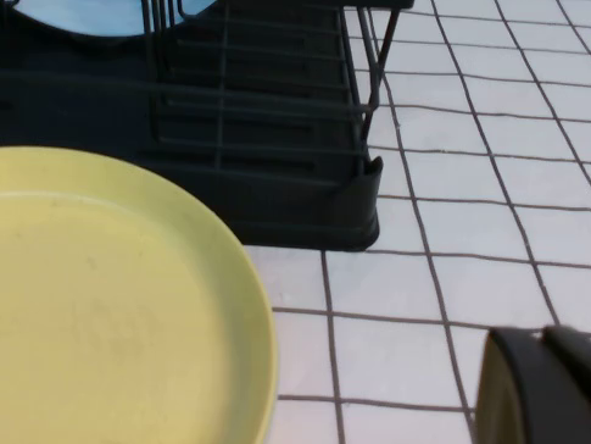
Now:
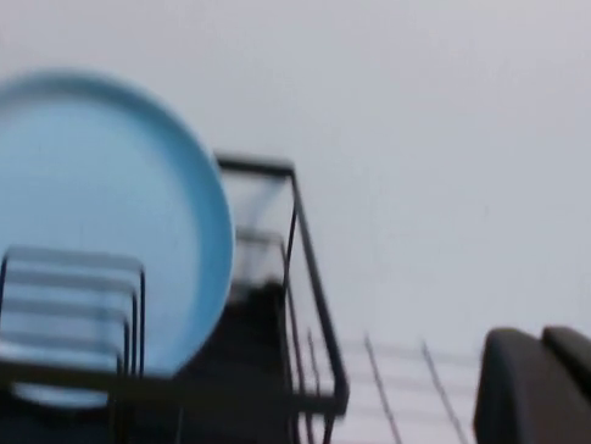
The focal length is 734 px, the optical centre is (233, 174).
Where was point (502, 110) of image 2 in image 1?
out of view
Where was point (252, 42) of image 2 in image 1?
out of view
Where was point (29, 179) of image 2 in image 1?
out of view
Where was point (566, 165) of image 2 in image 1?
out of view
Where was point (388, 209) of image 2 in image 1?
out of view
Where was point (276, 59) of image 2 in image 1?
out of view
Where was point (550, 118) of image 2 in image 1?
out of view
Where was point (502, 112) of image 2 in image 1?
out of view
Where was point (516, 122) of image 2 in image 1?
out of view
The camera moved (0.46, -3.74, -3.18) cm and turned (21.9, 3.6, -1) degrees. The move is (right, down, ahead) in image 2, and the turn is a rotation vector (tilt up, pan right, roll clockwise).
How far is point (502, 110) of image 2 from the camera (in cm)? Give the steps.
Same point in image 1: out of view, so can't triangulate
Depth by eye ≈ 54.8 cm
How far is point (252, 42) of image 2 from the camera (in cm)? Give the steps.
Same point in image 1: out of view, so can't triangulate
Depth by eye ≈ 52.3 cm
